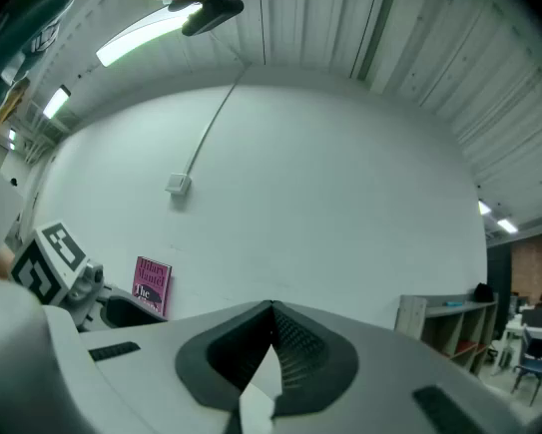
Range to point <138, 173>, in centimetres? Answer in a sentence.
Its depth is about 64.7 centimetres.

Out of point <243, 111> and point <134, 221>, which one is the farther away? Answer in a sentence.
Point <243, 111> is farther.

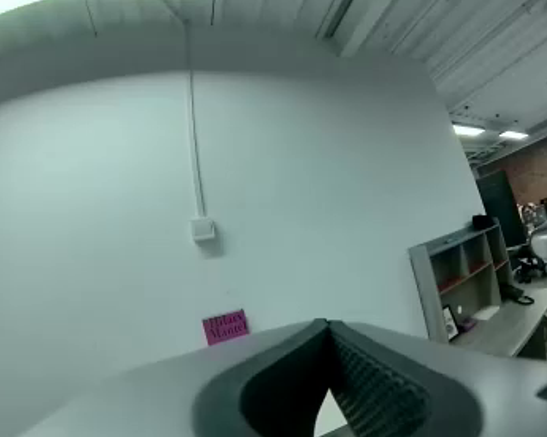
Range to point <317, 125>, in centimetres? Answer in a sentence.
Its depth is about 120.6 centimetres.

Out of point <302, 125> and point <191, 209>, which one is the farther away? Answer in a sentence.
Point <302, 125> is farther.

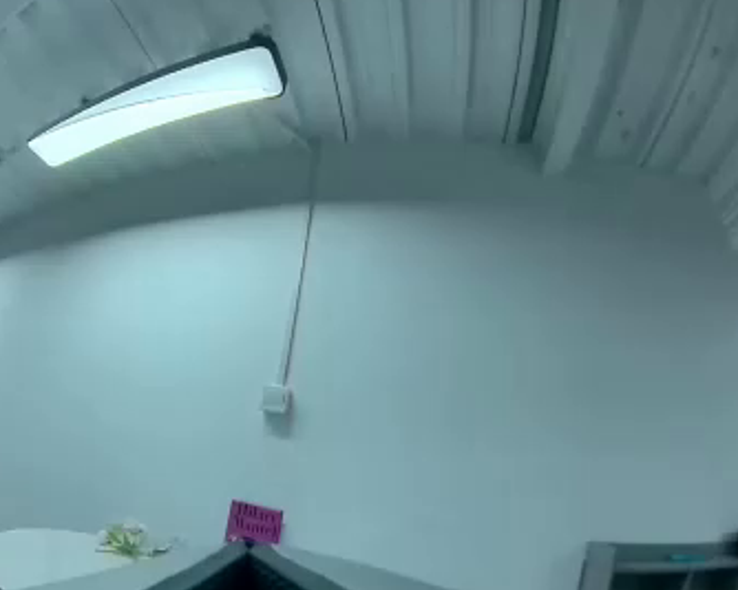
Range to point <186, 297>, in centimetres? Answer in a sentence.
Its depth is about 120.6 centimetres.

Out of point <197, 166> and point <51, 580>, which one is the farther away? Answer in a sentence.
Point <197, 166> is farther.

